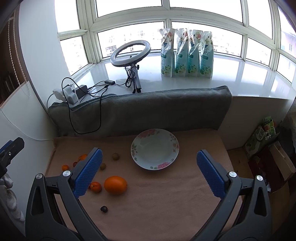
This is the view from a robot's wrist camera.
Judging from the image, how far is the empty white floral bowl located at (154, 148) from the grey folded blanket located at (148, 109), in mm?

About 156 mm.

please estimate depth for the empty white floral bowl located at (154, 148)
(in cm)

About 42.7 cm.

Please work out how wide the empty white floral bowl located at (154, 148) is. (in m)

About 0.177 m.

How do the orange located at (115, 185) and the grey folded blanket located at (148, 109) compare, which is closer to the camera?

The orange.

